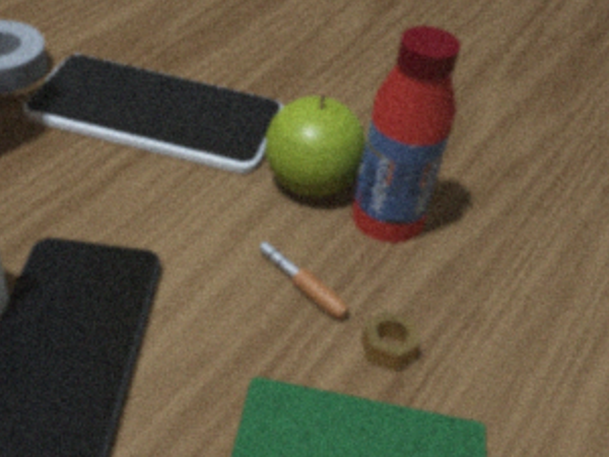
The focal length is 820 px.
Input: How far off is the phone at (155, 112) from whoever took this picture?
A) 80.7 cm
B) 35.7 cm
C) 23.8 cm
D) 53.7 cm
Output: D) 53.7 cm
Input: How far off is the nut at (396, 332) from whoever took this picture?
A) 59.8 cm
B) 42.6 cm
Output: B) 42.6 cm
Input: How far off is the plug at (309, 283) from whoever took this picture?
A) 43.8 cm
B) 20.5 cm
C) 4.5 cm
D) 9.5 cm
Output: A) 43.8 cm
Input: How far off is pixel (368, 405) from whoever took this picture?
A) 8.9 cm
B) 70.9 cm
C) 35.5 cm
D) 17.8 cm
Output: C) 35.5 cm
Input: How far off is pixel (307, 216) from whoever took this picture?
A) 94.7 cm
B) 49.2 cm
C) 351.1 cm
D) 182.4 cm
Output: B) 49.2 cm
